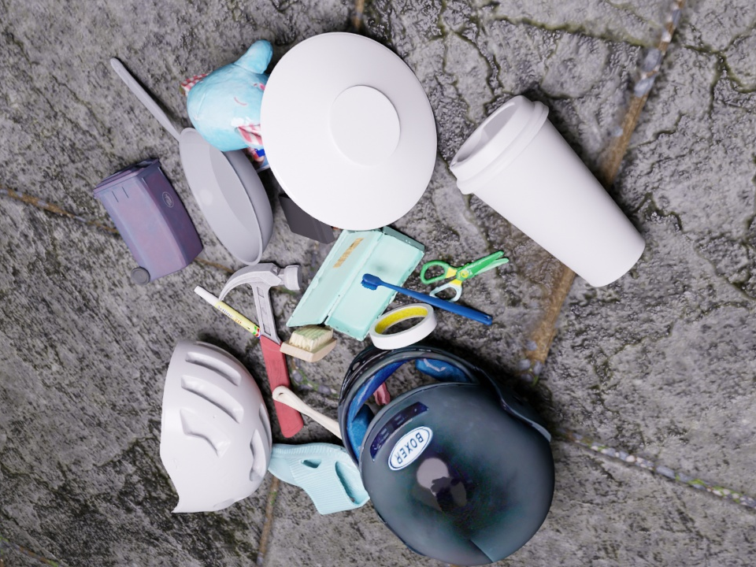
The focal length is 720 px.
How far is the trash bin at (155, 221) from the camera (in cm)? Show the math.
Opposite edges: (124, 168), (172, 273)
Real size parallel to the image plane ≈ 17.0 cm
Size in pixels = √((172 − 124)² + (273 − 168)²) = 115 px
Depth = focal length × real size / size in pixels = 720 × 17.0 / 115 = 106.4 cm
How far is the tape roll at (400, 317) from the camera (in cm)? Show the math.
Opposite edges: (370, 338), (435, 314)
Real size parallel to the image plane ≈ 9.5 cm
Size in pixels = √((435 − 370)² + (338 − 314)²) = 69 px
Depth = focal length × real size / size in pixels = 720 × 9.5 / 69 = 99.1 cm
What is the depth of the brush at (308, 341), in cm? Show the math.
Opposite edges: (281, 344), (336, 344)
Real size parallel to the image plane ≈ 8.1 cm
Size in pixels = 336 − 281 = 55 px
Depth = focal length × real size / size in pixels = 720 × 8.1 / 55 = 106.0 cm
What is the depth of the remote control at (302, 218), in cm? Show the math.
Opposite edges: (278, 198), (335, 239)
Real size parallel to the image plane ≈ 9.4 cm
Size in pixels = √((335 − 278)² + (239 − 198)²) = 70 px
Depth = focal length × real size / size in pixels = 720 × 9.4 / 70 = 96.7 cm
